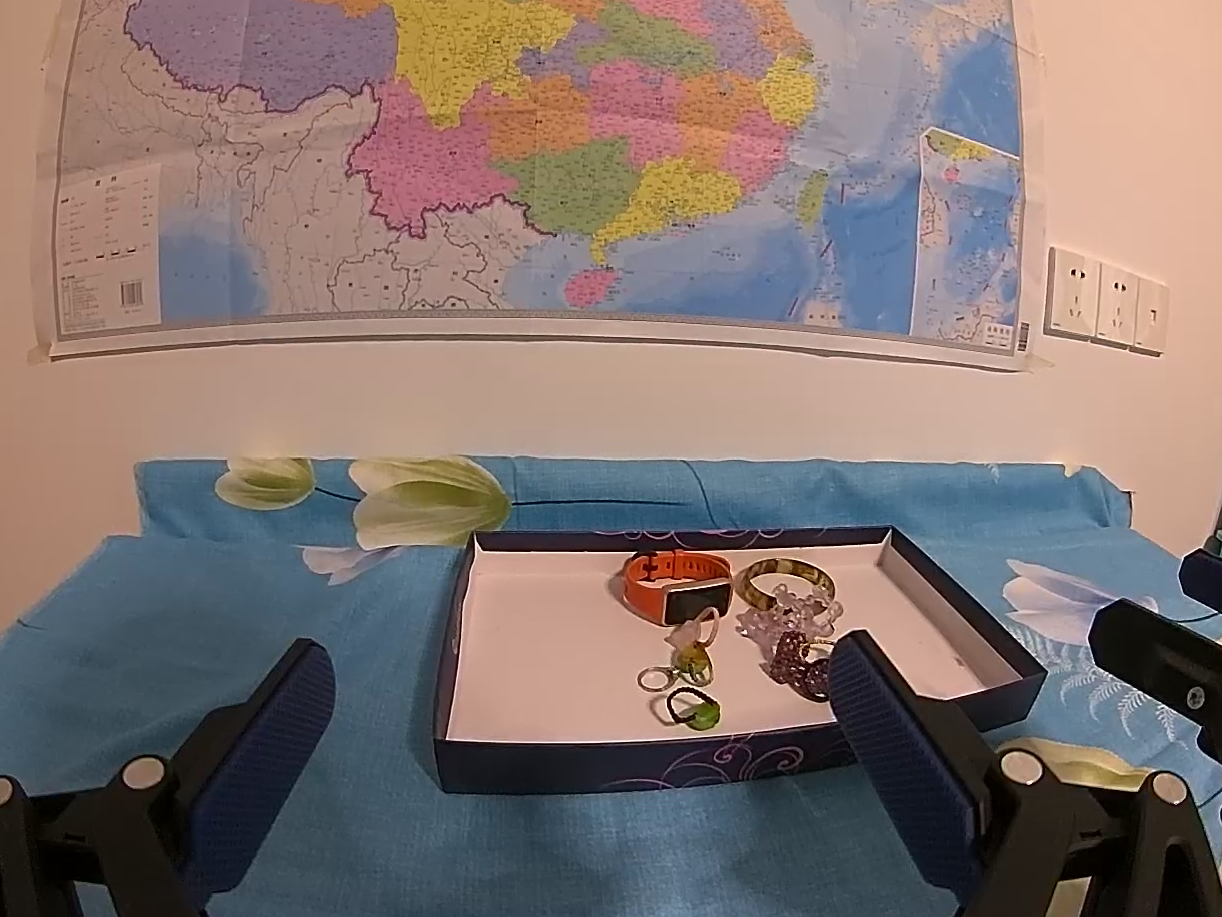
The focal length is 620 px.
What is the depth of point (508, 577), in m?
0.383
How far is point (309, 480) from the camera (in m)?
0.446
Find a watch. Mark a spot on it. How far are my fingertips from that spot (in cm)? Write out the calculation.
Where the fingertips would meet: at (577, 626), depth ≈ 13.1 cm
Watch: at (671, 587), depth ≈ 33.2 cm
Ahead = object depth - fingertip depth = 33.2 - 13.1 = 20.1 cm
Right of the fingertips ≈ 5.1 cm
Down from the fingertips ≈ 3.2 cm
Total distance = √(ahead² + right² + down²) = √(20.1² + 5.1² + 3.2²) = 21.0 cm
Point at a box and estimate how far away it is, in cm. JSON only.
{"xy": [542, 704], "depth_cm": 27.4}
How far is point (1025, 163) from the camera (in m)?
0.417
